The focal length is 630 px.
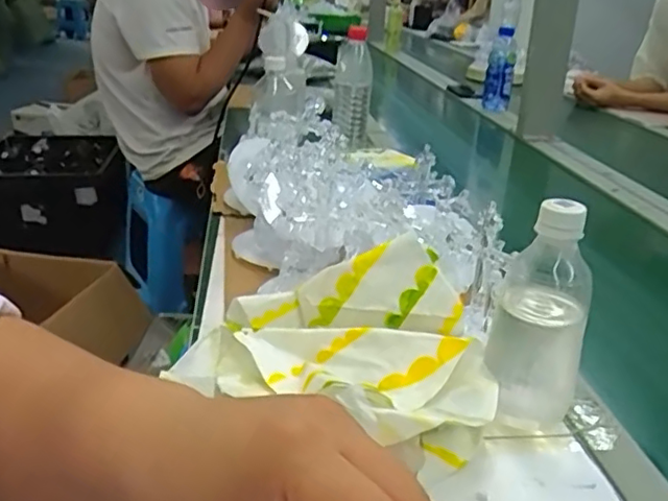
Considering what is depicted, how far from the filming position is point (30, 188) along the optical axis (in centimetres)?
247.4

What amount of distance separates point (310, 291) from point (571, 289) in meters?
0.222

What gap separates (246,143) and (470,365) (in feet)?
1.642

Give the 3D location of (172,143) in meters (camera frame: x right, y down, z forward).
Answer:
(-0.419, -0.278, 1.659)

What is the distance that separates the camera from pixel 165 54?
150.6 centimetres

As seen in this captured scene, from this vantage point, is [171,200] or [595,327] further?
[171,200]

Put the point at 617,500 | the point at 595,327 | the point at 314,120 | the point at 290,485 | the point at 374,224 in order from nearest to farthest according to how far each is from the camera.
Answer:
1. the point at 290,485
2. the point at 617,500
3. the point at 374,224
4. the point at 595,327
5. the point at 314,120

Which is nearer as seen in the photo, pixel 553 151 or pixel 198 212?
pixel 553 151

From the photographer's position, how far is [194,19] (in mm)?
1541

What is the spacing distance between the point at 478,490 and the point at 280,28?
158.3cm

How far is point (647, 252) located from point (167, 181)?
1241 millimetres

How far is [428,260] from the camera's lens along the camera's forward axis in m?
0.543

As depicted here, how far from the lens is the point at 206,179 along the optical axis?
5.356ft

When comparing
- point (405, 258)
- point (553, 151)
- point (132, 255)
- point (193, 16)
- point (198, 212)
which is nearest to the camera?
point (405, 258)

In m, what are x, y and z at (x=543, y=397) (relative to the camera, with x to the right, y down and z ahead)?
(0.167, 0.117, 0.501)

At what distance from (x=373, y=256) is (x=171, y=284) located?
1.424m

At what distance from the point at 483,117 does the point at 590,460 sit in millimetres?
1317

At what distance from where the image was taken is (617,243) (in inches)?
40.46

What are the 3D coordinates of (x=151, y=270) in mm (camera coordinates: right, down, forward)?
(-544, 61, 1909)

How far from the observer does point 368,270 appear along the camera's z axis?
0.541 m

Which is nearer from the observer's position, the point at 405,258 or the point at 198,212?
the point at 405,258

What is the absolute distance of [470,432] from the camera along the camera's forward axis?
0.454m

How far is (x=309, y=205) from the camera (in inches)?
25.38
